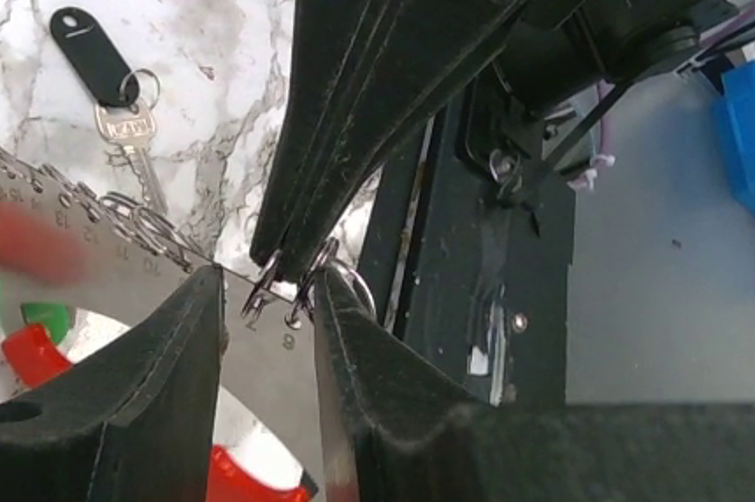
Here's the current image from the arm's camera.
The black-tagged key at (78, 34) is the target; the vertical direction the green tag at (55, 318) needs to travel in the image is up.
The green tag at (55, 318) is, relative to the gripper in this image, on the left.
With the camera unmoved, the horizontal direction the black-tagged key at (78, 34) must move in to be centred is right.
